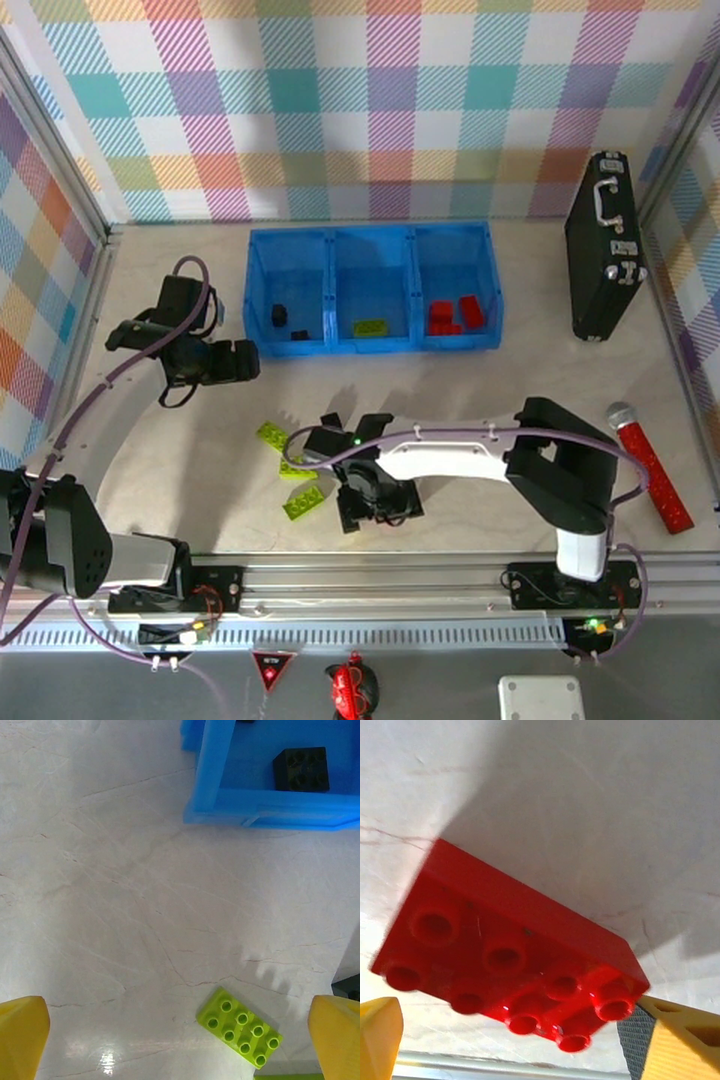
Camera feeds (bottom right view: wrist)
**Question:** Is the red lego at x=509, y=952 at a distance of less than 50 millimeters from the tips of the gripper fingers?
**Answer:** Yes

